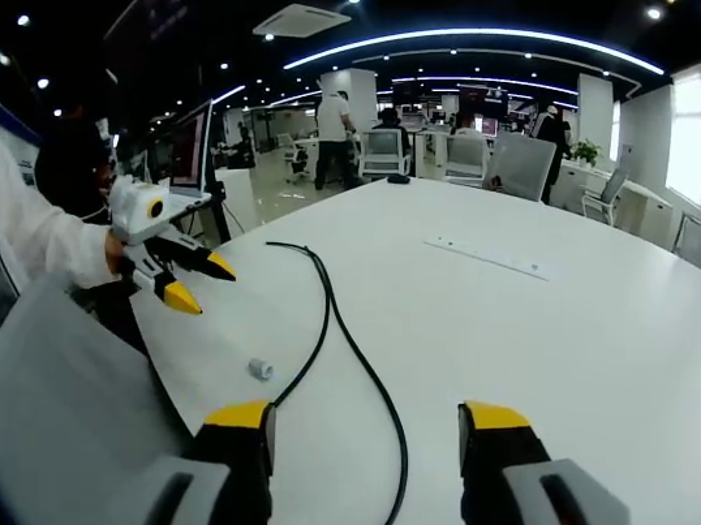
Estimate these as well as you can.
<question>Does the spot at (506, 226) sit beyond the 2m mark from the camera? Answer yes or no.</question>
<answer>no</answer>
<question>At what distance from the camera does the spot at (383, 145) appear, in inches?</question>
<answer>108.6in</answer>
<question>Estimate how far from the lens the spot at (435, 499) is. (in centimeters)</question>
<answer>16.7cm</answer>
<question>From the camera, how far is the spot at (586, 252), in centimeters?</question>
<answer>52.8cm</answer>
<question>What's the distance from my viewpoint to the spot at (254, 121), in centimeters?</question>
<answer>557.6cm</answer>
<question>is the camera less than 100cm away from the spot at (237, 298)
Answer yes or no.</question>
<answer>yes</answer>
